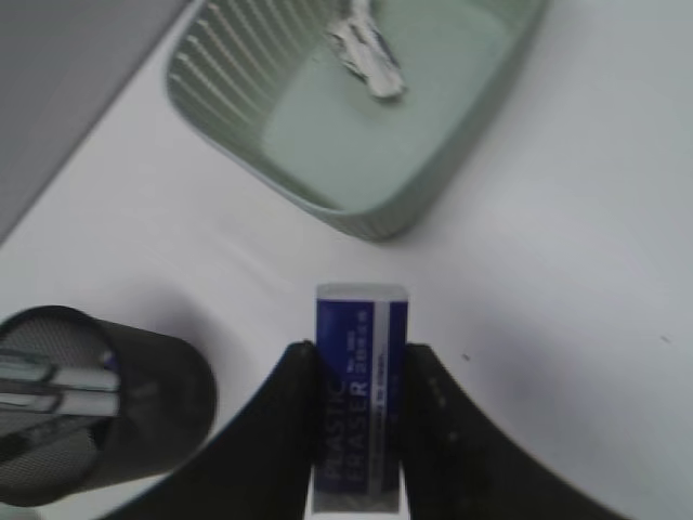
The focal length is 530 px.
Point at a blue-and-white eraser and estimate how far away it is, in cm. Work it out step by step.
Location: (362, 319)
Edge pixels: (323, 397), (400, 399)
Size in pixels = √((400 − 323)² + (399 − 397)²) = 77 px
Actual size ≈ 1.6 cm
Distance from the camera = focal length × actual size / size in pixels = 530 × 1.6 / 77 = 11.0 cm
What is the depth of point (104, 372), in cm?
26.5
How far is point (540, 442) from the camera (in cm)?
28.1
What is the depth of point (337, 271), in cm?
32.5
